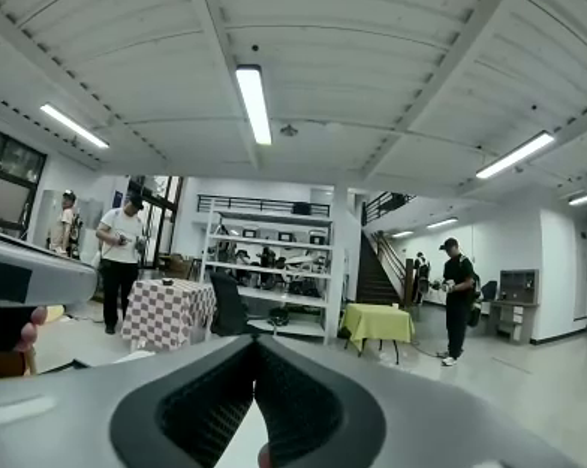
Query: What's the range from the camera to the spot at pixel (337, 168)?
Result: 13 feet
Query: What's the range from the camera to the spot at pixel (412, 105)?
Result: 7 feet
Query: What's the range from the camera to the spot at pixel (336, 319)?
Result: 11 feet
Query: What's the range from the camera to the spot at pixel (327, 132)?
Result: 10 feet
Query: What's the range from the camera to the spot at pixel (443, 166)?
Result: 11 feet
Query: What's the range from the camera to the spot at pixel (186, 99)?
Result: 7 feet
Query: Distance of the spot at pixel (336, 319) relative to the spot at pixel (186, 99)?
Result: 12 feet
